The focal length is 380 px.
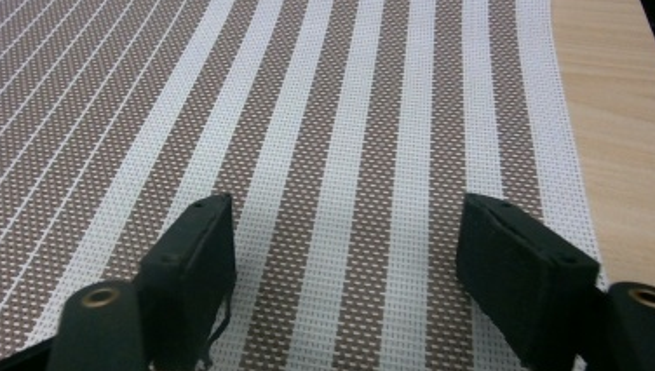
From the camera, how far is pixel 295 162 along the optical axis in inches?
4.98

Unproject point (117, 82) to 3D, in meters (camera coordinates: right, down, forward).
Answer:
(-0.083, -0.041, 0.146)

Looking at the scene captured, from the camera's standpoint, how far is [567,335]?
0.217ft

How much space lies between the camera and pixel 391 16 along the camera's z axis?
0.17 metres

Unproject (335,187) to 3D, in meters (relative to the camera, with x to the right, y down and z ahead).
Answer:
(0.002, 0.001, 0.122)

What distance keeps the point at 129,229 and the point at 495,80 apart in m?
0.14

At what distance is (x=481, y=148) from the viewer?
0.429ft

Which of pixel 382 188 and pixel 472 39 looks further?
pixel 472 39

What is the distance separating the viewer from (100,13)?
170 millimetres

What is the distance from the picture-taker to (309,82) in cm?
14.7

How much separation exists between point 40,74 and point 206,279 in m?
0.14

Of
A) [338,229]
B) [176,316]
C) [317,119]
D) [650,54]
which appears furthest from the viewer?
[650,54]

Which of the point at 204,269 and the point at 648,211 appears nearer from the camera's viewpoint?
the point at 204,269

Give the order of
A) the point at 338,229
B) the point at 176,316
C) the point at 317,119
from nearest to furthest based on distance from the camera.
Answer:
the point at 176,316, the point at 338,229, the point at 317,119

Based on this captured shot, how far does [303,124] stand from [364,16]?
68 millimetres

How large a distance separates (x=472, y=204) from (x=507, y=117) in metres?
0.07

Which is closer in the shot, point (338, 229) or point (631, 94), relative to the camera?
point (338, 229)

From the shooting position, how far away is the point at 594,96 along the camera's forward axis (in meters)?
0.14

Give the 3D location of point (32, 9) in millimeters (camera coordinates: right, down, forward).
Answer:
(-138, -82, 172)

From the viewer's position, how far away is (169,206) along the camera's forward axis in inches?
4.60

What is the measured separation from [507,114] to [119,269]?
0.454ft

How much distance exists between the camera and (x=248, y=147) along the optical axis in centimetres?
13.0

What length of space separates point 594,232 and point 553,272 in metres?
0.07
